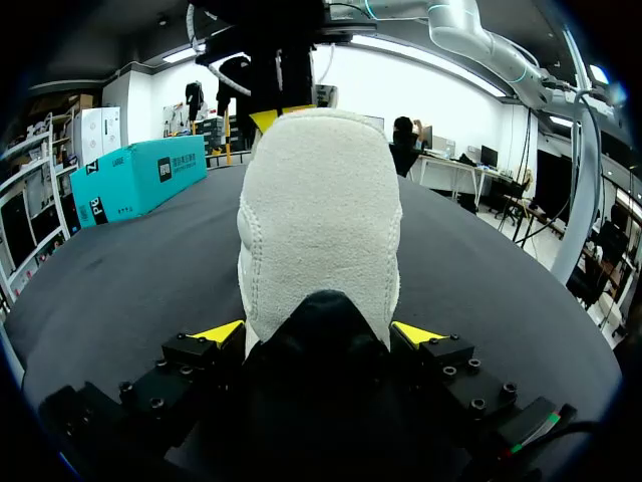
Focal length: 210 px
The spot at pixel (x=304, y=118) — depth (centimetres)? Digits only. 7.6
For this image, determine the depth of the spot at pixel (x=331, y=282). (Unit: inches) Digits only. 3.1
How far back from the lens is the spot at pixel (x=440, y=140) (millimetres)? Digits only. 2900
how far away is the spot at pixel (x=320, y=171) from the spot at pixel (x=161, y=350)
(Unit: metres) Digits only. 0.147
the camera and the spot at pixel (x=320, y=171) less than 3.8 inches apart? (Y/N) Y
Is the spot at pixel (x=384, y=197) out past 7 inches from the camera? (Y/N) N
